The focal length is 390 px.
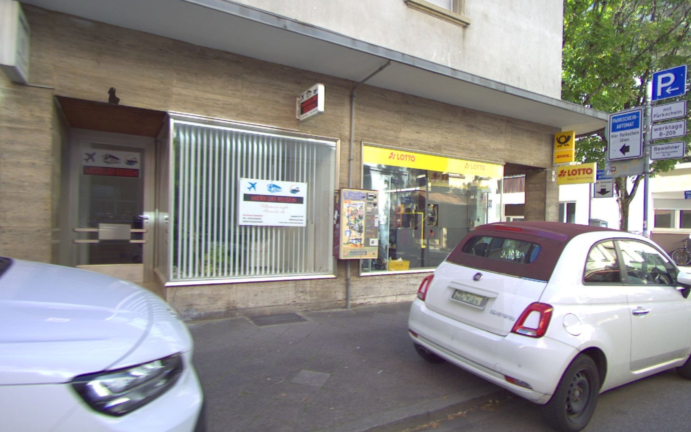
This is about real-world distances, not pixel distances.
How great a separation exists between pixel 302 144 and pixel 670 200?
740 inches

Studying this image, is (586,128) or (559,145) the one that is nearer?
(559,145)

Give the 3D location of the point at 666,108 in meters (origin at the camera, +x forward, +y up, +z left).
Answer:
(5.67, 1.46, -4.56)

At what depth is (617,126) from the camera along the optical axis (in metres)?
6.46

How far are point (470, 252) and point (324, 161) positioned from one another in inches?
138

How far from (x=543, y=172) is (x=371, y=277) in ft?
16.8

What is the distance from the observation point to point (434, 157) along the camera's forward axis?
23.8 feet

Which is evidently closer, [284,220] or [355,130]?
[284,220]

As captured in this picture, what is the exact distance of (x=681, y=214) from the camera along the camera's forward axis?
20252 millimetres

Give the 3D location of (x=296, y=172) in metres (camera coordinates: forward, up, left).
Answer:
(7.52, 0.80, 0.94)

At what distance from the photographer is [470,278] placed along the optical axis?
3381mm

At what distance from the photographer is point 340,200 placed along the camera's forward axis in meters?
5.84

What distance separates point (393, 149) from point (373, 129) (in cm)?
53

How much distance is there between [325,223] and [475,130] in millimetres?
3675

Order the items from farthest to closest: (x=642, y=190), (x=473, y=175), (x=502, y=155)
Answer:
(x=642, y=190), (x=473, y=175), (x=502, y=155)

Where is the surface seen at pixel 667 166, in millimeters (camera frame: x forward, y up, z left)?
(17216, 2046, -13934)

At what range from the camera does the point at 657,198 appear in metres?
17.9

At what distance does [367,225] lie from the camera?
19.9 feet

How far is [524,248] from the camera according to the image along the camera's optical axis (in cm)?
334

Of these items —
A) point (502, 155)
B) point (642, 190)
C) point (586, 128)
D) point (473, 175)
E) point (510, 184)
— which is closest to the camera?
point (502, 155)

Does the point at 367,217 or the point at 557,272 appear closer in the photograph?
the point at 557,272

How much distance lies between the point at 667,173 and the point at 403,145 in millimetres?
16620

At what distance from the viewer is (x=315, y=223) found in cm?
674
